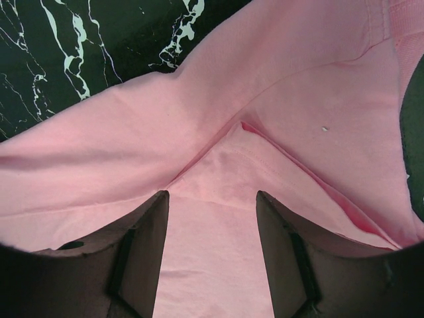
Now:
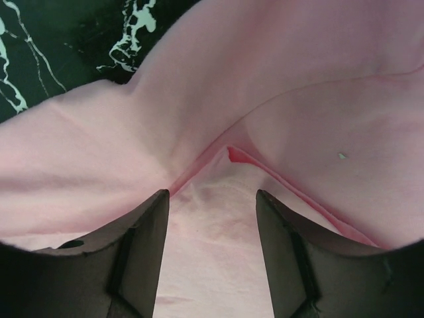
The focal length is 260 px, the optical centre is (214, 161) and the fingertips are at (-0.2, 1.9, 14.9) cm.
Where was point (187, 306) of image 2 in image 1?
[198, 279]
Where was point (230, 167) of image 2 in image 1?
[242, 137]
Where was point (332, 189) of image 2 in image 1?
[319, 156]
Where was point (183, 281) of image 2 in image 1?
[196, 252]
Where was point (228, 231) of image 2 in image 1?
[238, 193]
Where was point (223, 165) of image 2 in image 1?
[237, 136]
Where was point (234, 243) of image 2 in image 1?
[242, 204]
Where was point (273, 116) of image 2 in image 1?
[274, 98]
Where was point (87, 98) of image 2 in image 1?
[142, 84]
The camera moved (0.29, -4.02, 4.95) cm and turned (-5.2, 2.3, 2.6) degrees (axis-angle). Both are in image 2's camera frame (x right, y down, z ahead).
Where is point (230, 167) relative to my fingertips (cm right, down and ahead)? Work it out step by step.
Same point in image 1: (242, 137)
Lens distortion: small
Corrected for the turn = (242, 137) rotated by (5.2, -2.3, -2.6) degrees = (230, 112)
Disparity in y = 112 − 167 = -55 px
Pixels from centre = 112 − 161 = -49 px
Depth = (focal length × move down − pixels from centre × move ahead) ÷ disparity = (260 × (-4.02) − (-49) × 4.95) ÷ (-55) = (-1045.2 − (-242.55)) ÷ (-55) = -802.65 ÷ (-55) = 14.6 cm
Right of the camera = (x − centre x) × depth ÷ focal length = (230 − 214) × 14.6 ÷ 260 = 0.9 cm
Down from the camera = (y − centre y) × depth ÷ focal length = (167 − 161) × 14.6 ÷ 260 = 0.3 cm
From the fingertips = (right, down, depth) − fingertips = (0.9, 0.3, 14.6) − (-0.2, 1.9, 14.9) = (1.1, -1.6, -0.3) cm
Would closing now pinch that exact spot? maybe
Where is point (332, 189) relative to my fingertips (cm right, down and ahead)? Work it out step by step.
Same point in image 1: (319, 156)
Lens distortion: small
Corrected for the turn = (319, 156) rotated by (5.2, -2.3, -2.6) degrees = (307, 128)
Disparity in y = 128 − 189 = -61 px
Pixels from centre = 128 − 161 = -33 px
Depth = (focal length × move down − pixels from centre × move ahead) ÷ disparity = (260 × (-4.02) − (-33) × 4.95) ÷ (-61) = (-1045.2 − (-163.35)) ÷ (-61) = -881.85 ÷ (-61) = 14.5 cm
Right of the camera = (x − centre x) × depth ÷ focal length = (332 − 214) × 14.5 ÷ 260 = 6.6 cm
Down from the camera = (y − centre y) × depth ÷ focal length = (189 − 161) × 14.5 ÷ 260 = 1.6 cm
From the fingertips = (right, down, depth) − fingertips = (6.6, 1.6, 14.5) − (-0.2, 1.9, 14.9) = (6.8, -0.3, -0.4) cm
Would closing now pinch that exact spot? no
